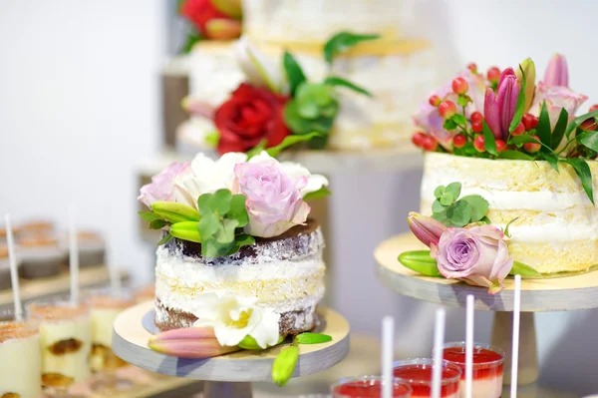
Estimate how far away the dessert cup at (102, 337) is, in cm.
124.1
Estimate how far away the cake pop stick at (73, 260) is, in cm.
126.9
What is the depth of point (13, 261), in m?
1.180
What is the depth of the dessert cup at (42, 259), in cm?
138.8
